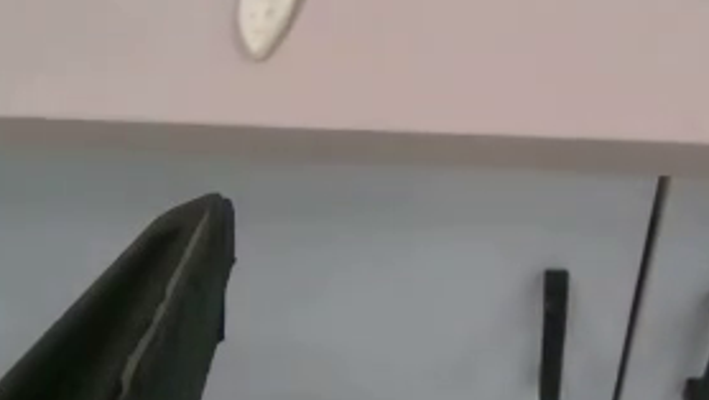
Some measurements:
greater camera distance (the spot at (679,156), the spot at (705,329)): The spot at (705,329).
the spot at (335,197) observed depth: 37.6 centimeters.
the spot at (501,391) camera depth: 47.6 centimeters.
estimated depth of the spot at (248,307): 45.8 centimeters.
